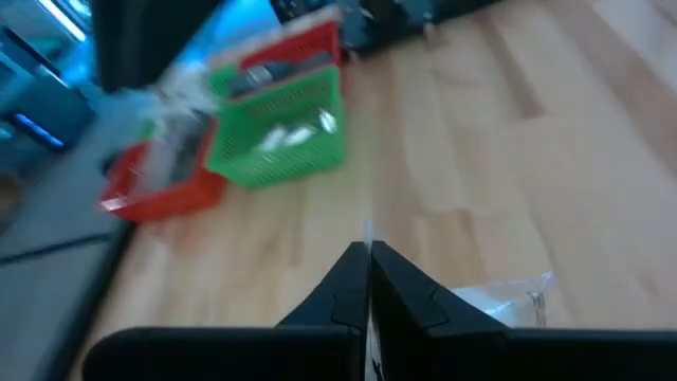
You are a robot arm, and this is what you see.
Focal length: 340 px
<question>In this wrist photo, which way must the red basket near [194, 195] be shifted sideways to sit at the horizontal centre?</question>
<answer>right</answer>
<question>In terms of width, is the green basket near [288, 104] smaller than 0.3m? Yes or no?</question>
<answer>yes</answer>
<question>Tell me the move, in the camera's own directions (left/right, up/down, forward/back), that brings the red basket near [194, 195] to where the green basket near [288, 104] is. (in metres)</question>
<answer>right by 0.102m, then up by 0.112m, then forward by 0.034m</answer>
